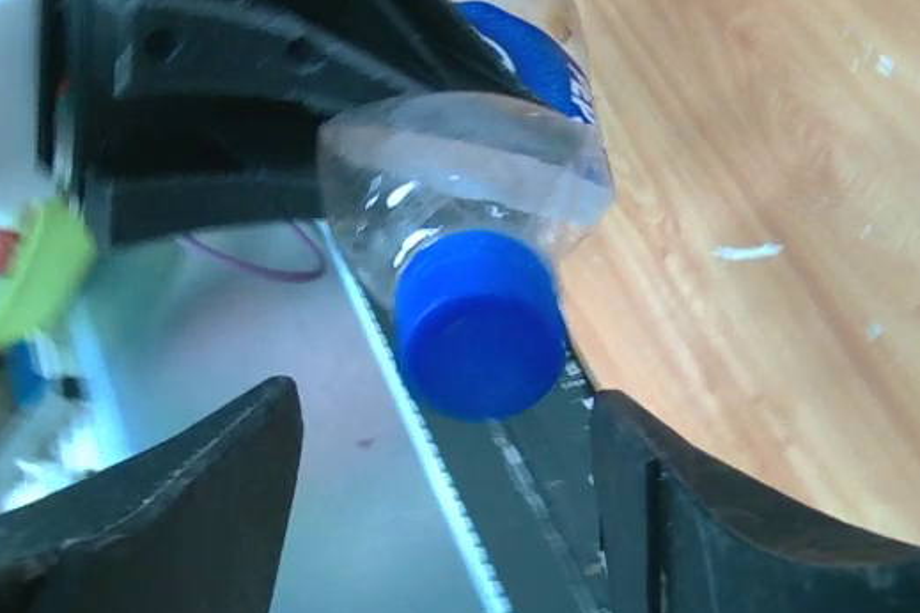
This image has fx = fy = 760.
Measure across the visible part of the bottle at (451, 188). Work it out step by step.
Physical span ≈ 6.7 cm
Edges: (328, 215), (604, 155)
Span in pixels = √((604 − 328)² + (215 − 155)²) = 282 px
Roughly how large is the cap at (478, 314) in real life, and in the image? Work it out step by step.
Physical span ≈ 3.4 cm
Edges: (473, 230), (486, 417)
Span in pixels = √((486 − 473)² + (417 − 230)²) = 187 px
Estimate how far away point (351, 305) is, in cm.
56.2
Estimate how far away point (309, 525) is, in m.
0.570
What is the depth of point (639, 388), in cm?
42.1
